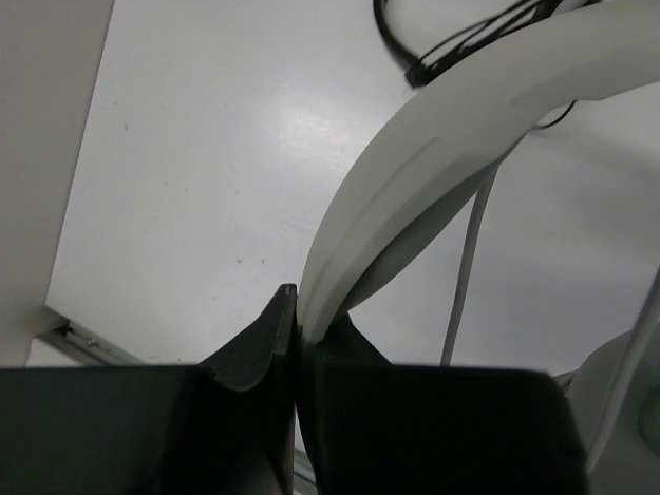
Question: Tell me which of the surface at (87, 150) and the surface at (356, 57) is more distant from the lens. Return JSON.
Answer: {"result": "surface at (87, 150)"}

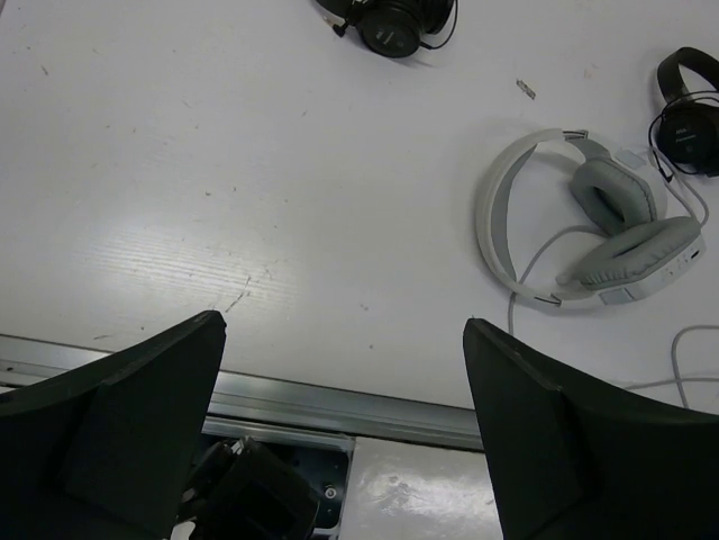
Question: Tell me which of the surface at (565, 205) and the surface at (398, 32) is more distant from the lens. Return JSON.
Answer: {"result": "surface at (565, 205)"}

